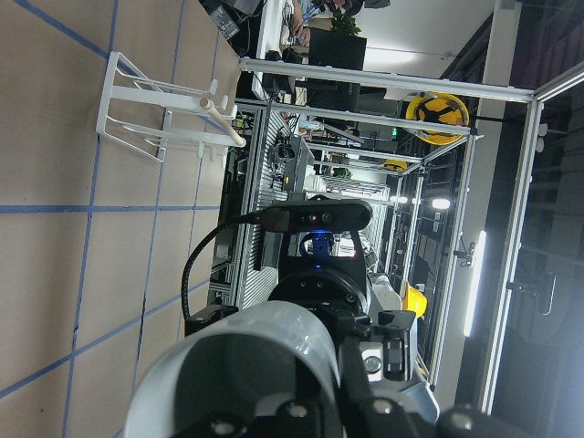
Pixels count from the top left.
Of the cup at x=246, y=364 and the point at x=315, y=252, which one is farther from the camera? The point at x=315, y=252, it's more distant.
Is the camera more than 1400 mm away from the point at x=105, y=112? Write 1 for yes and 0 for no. 0
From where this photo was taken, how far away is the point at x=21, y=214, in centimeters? Maybe 52.8 cm.
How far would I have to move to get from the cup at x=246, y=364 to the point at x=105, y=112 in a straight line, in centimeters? Just about 58.2 cm.
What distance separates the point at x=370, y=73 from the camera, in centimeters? Somewhere near 133.5 cm.
